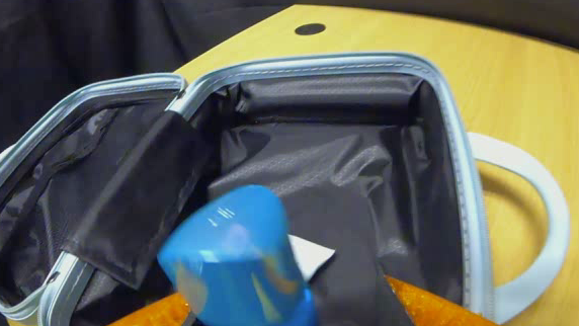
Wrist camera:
Of the surface at (123, 308) and the surface at (170, 161), nearest the camera position is the surface at (123, 308).
Of the surface at (144, 181) and the surface at (482, 56), nearest the camera position is the surface at (144, 181).
Of the surface at (456, 167) and the surface at (310, 262), nearest the camera position is the surface at (456, 167).
Of the surface at (254, 37) and the white handle at (536, 221), nearest the camera position is the white handle at (536, 221).
From the white handle at (536, 221) to the surface at (123, 308) it is 13 in.
The distance separating the surface at (310, 262) and the surface at (482, 56) is roughly 16 in.
Taking depth into account, the surface at (170, 161) and the surface at (456, 167) are 8 in apart.
